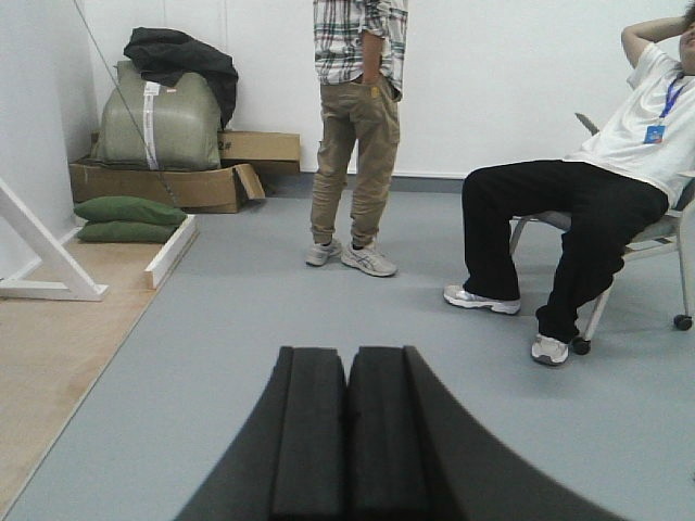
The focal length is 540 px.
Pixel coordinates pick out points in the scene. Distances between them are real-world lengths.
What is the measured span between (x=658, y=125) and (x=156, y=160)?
226.6 centimetres

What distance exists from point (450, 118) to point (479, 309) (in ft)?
5.363

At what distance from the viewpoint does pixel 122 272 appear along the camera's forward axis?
221.9 centimetres

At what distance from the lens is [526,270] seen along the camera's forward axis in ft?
8.114

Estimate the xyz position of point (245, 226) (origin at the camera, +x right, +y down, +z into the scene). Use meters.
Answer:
(-0.532, -0.092, 2.824)

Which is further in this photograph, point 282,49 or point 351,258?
point 282,49

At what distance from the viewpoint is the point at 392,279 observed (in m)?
2.311

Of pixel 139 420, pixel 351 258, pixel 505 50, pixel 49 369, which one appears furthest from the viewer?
pixel 505 50

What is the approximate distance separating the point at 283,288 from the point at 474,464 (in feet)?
6.993

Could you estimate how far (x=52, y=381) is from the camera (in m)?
1.557

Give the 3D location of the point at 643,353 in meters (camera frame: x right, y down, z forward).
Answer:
(1.020, 0.378, 1.870)

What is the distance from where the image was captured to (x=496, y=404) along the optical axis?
158.0 cm

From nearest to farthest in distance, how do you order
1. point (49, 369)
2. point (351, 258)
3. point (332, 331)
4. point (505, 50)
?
point (49, 369)
point (332, 331)
point (351, 258)
point (505, 50)

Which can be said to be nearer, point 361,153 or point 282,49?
point 361,153

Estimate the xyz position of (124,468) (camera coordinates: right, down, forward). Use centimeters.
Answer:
(-52.9, 53.4, 128.7)

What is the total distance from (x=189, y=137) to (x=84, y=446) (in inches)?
72.02

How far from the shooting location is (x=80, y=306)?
1.957m

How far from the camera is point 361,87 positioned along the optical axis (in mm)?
1993

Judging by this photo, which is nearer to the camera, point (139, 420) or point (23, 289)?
point (139, 420)

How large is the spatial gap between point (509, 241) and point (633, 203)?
48.9 centimetres

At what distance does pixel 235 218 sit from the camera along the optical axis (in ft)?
9.577

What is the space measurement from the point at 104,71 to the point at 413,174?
6.525ft

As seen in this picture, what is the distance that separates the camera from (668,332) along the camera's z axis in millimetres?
2011
